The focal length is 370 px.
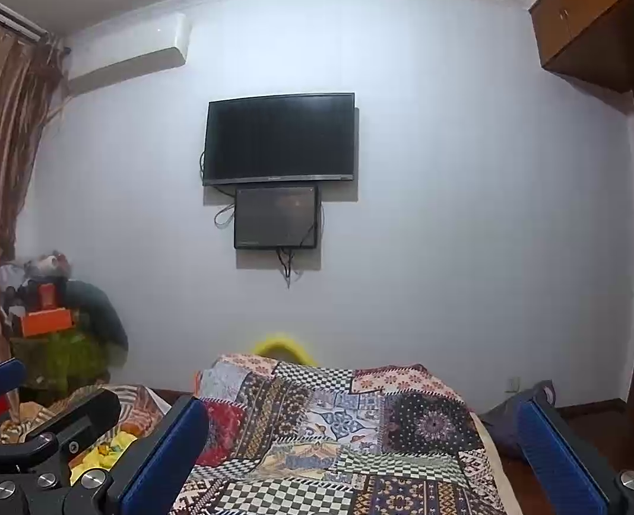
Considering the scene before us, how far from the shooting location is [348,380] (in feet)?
3.56

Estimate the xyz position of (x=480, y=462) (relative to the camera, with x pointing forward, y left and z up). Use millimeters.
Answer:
(652, -352, -446)

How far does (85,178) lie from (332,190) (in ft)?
4.84

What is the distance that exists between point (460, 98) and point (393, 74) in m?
0.36

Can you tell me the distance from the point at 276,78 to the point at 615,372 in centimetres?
260.4

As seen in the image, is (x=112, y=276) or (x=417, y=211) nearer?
(x=417, y=211)

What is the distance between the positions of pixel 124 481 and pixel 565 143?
2.19m

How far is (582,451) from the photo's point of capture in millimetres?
74

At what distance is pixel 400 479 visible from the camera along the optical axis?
53.2cm

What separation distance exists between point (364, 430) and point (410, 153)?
131.1 cm

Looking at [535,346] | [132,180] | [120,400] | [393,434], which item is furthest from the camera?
[132,180]

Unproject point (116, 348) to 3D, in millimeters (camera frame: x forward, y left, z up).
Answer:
(1845, 1176, -486)

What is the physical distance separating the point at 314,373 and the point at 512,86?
1761 millimetres

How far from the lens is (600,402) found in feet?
5.32

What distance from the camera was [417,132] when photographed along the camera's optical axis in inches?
66.36

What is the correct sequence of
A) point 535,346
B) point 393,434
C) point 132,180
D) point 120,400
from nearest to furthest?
point 393,434 → point 120,400 → point 535,346 → point 132,180

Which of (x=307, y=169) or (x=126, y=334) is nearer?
(x=307, y=169)

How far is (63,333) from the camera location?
4.756 feet

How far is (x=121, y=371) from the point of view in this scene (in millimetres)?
1853

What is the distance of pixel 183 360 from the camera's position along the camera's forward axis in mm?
1816

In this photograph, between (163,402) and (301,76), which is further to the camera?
(301,76)

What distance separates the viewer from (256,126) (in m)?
1.69

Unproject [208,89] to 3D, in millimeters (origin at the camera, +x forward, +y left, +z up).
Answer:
(1777, 602, 914)
